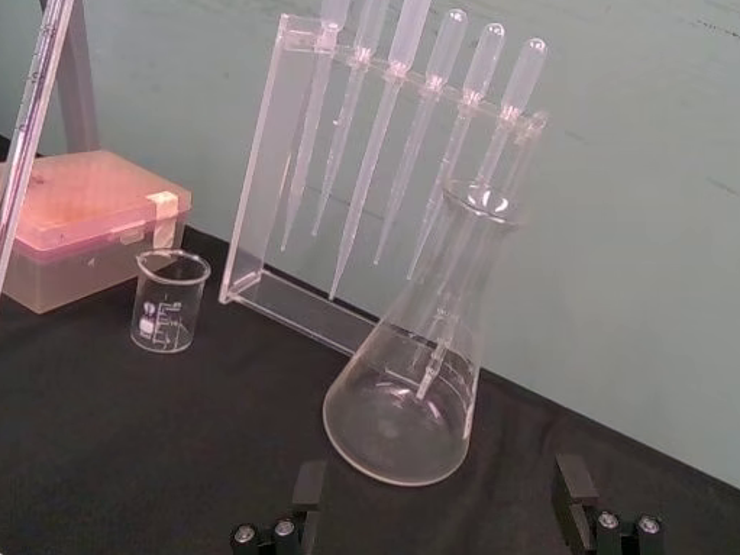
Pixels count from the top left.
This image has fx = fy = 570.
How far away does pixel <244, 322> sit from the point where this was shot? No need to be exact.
Approx. 387 millimetres.
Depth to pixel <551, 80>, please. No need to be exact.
Approx. 569 millimetres.
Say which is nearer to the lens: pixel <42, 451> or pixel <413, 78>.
Pixel <42, 451>.
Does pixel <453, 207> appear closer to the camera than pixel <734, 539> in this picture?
Yes.
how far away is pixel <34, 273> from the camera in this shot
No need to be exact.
Approx. 327 millimetres.
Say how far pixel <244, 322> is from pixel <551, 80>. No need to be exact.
Approx. 398 millimetres.
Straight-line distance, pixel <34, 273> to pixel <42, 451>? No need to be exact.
Approx. 110 millimetres.
